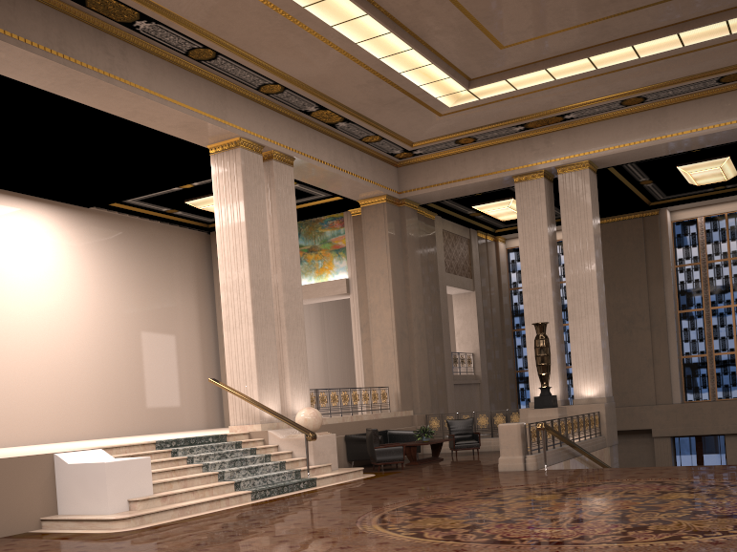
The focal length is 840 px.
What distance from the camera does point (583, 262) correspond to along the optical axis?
19155mm

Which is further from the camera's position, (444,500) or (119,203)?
(119,203)

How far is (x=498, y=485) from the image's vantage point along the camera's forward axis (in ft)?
38.8

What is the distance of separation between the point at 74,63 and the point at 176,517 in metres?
6.59

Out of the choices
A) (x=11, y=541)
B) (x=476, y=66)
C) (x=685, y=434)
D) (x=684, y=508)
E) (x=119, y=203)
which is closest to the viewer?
(x=684, y=508)

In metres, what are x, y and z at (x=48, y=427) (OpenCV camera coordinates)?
(-6.93, 3.25, 17.85)

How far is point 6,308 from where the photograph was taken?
689 inches

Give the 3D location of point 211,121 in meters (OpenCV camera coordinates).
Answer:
(-2.72, -2.63, 15.14)

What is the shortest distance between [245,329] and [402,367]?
19.9 ft

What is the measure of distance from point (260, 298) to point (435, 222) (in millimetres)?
8751

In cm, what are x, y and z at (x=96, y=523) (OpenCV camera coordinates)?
(-336, 303, 999)

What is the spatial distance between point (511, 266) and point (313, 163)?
11526 millimetres

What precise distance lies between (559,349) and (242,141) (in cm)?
860

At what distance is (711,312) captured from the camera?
80.8 feet

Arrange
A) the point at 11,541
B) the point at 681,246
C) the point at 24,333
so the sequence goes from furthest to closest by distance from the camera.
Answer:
the point at 681,246 → the point at 24,333 → the point at 11,541

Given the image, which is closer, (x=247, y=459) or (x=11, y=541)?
(x=11, y=541)

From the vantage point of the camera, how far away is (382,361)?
20.5m

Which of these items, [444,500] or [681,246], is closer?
[444,500]

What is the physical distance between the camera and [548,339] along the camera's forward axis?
18.0 metres

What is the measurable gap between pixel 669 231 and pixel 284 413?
46.6 feet

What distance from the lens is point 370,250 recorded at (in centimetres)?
2102

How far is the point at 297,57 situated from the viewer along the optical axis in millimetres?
15138

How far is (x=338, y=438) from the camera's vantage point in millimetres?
17180
